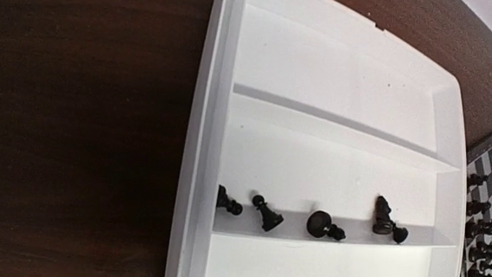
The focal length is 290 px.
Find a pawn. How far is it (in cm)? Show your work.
Location: (272, 220)
Edges: (255, 196), (275, 226)
Apparent size = sqrt((275 - 255)^2 + (226 - 196)^2) = 36 px
True size ≈ 2.4 cm
Distance from the camera = focal length * true size / apparent size = 290 * 2.4 / 36 = 19.3 cm
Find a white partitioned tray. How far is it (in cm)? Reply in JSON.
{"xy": [318, 112], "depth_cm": 22.2}
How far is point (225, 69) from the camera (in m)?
0.161
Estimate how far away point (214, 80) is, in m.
0.159
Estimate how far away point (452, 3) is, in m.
0.377
